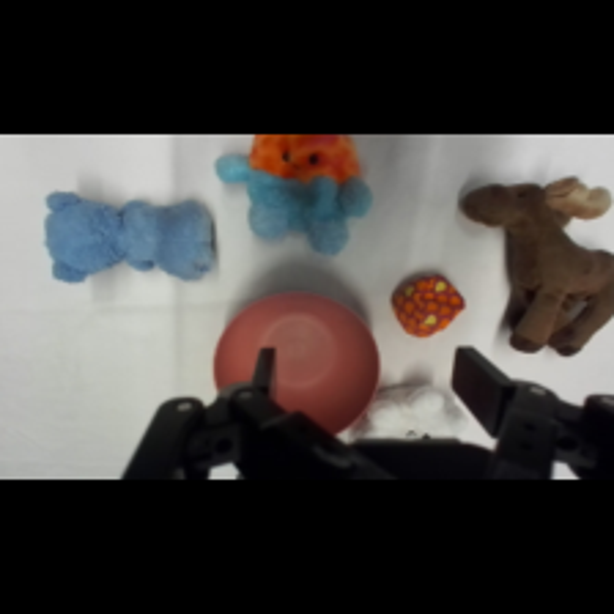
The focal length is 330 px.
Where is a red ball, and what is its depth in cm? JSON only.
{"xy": [428, 305], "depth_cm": 35.0}
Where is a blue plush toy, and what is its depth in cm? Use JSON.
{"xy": [127, 237], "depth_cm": 32.5}
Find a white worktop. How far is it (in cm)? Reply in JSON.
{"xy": [83, 357], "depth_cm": 41.0}
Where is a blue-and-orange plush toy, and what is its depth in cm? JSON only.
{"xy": [297, 185], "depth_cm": 30.4}
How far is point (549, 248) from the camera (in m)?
0.325
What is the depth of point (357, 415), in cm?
36.7
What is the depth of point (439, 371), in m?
0.417
